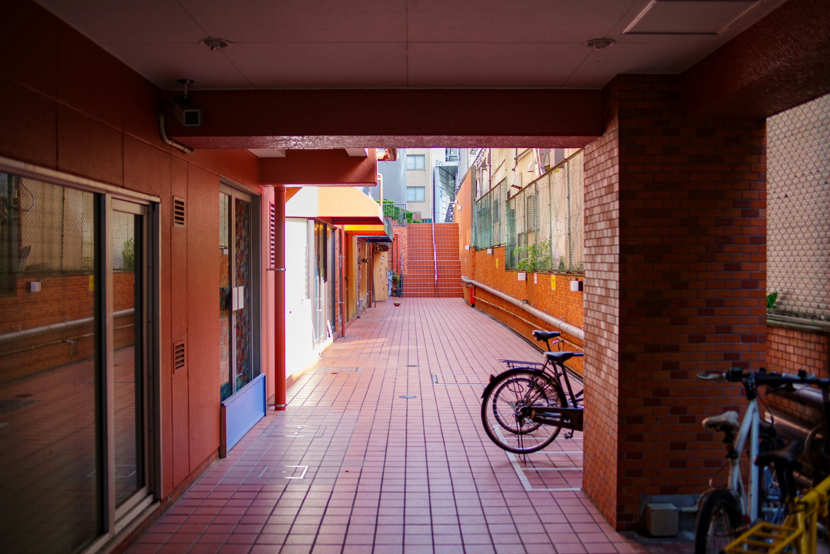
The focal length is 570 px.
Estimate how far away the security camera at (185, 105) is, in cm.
377.5
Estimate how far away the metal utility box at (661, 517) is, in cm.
344.5
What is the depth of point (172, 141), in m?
3.820
